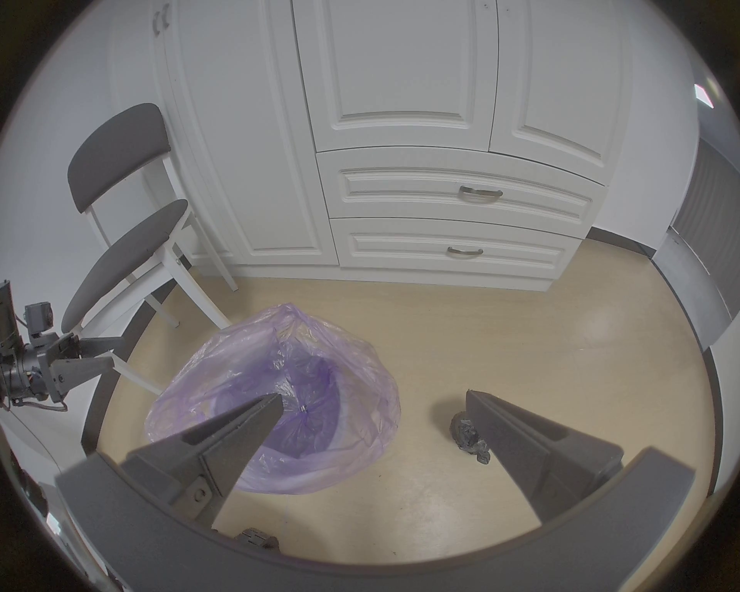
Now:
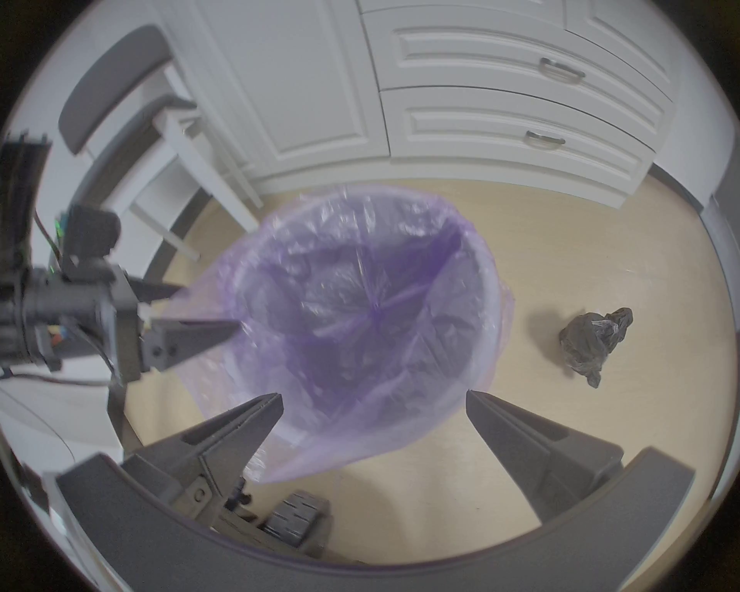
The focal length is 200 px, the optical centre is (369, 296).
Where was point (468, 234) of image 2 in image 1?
[339, 385]
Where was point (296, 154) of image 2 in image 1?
[266, 254]
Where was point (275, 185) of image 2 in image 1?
[249, 272]
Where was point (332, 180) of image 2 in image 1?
[294, 276]
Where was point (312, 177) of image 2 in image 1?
[278, 272]
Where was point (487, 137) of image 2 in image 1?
[415, 254]
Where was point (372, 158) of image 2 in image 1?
[325, 265]
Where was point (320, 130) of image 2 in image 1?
[285, 241]
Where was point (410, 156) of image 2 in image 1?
[354, 266]
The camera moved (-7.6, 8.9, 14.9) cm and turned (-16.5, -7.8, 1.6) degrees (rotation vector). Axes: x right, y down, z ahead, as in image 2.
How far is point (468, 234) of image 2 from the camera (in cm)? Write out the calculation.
In image 1: (339, 385)
Lens distortion: too large to triangulate
Depth by eye: about 13.9 cm
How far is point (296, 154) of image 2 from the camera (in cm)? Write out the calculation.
In image 1: (266, 254)
Lens distortion: too large to triangulate
Depth by eye: about 50.3 cm
